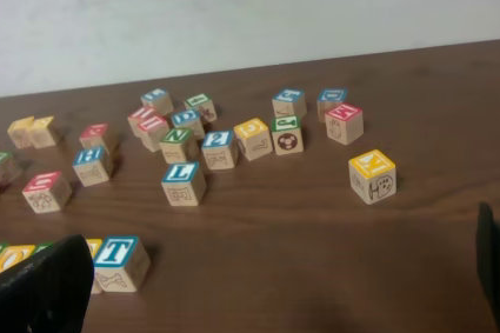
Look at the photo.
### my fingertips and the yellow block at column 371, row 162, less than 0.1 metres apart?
no

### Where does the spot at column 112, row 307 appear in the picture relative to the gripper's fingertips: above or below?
below

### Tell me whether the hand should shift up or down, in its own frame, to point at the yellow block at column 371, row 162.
down

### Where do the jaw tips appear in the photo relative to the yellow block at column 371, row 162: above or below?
below

